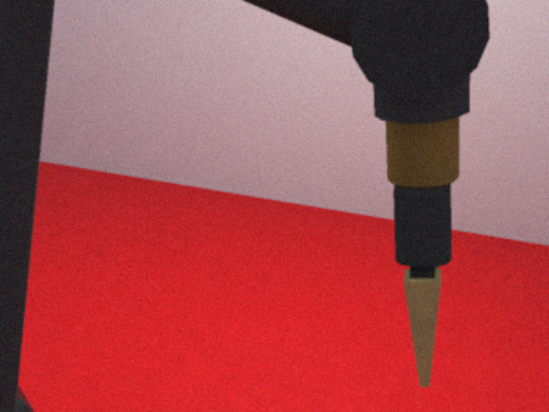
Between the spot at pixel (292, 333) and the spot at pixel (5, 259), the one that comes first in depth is the spot at pixel (5, 259).
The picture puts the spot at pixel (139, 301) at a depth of nine feet.
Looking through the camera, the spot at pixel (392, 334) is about nine feet away.
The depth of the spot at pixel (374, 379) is eight feet.
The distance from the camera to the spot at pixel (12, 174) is two feet.
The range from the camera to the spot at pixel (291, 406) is eight feet.
